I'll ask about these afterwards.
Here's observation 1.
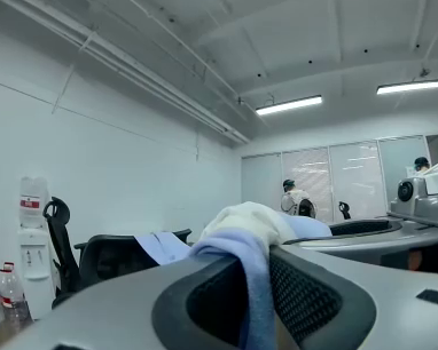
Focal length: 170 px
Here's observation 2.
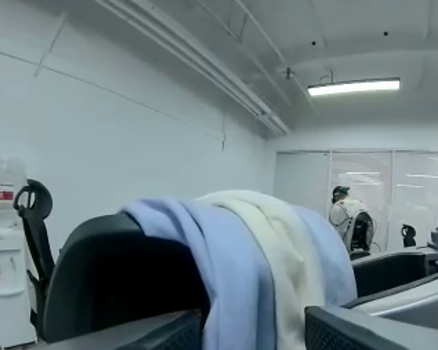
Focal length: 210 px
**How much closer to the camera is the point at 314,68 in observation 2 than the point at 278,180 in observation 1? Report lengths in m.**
0.63 m.

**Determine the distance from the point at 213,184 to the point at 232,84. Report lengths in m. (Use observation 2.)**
1.39 m.

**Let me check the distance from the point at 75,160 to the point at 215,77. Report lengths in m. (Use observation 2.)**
1.75 m.

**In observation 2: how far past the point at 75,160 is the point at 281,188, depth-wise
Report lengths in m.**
2.16 m.

